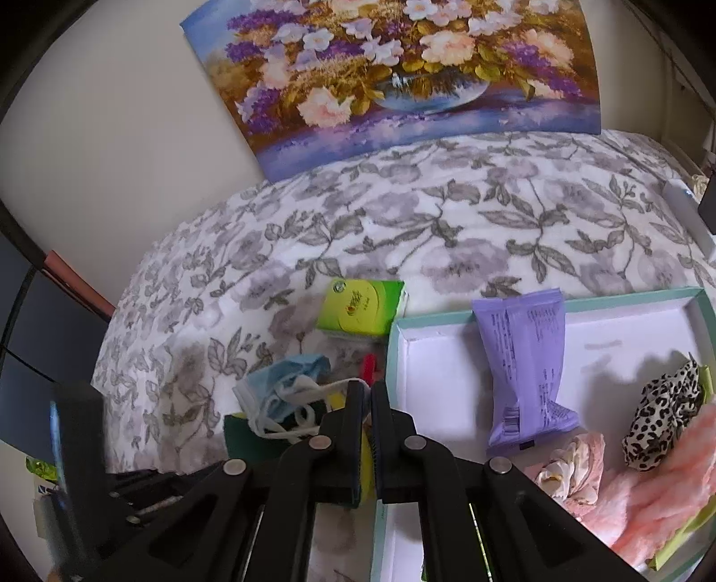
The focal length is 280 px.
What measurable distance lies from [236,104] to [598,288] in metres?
0.54

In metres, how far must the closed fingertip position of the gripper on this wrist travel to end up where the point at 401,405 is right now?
0.06

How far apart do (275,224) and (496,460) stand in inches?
14.95

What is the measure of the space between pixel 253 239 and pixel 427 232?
0.821ft

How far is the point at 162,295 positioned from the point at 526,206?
571 mm

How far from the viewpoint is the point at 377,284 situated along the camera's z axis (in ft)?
0.71

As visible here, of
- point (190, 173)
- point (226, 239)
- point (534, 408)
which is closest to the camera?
point (534, 408)

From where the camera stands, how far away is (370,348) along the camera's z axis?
0.22m

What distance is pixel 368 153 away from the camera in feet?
1.25

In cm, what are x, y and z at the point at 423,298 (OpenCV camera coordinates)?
(5.0, -1.4, 22.1)

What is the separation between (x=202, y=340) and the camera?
29.7 centimetres

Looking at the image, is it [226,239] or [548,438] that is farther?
[226,239]

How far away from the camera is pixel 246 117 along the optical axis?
1.108 ft

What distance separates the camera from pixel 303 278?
282mm

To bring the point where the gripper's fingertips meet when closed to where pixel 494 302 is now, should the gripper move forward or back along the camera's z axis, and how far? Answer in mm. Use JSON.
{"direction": "forward", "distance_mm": 33}

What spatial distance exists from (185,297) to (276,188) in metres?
0.24

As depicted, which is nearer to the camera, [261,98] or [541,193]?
[541,193]

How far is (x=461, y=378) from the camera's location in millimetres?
177

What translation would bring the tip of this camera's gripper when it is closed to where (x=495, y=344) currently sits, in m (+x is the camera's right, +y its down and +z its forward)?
(0.077, -0.019, 0.019)

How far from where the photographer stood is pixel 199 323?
11.77 inches

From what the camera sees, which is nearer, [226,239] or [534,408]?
[534,408]

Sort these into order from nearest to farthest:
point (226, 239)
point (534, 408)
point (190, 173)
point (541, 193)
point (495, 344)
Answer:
point (534, 408)
point (495, 344)
point (541, 193)
point (226, 239)
point (190, 173)

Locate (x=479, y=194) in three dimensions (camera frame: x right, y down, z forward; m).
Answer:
(0.126, -0.130, 0.257)

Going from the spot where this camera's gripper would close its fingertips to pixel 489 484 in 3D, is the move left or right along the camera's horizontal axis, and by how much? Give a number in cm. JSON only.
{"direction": "right", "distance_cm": 3.3}

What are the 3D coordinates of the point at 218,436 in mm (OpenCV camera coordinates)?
(-141, 118, 223)

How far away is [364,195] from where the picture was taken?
32.1cm

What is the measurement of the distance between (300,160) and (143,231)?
0.60 m
